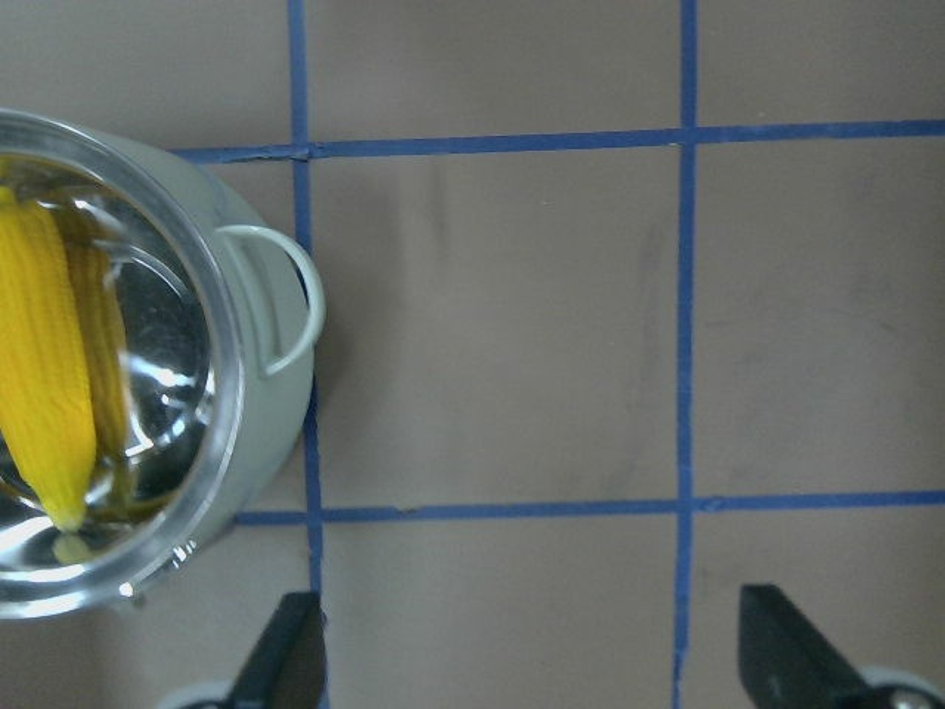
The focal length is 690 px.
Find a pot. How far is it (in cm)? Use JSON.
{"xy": [222, 299], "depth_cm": 30.3}
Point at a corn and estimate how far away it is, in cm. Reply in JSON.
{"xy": [47, 421], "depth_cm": 36.0}
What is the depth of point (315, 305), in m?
0.32
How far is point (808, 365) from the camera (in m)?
0.44
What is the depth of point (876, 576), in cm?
45.5
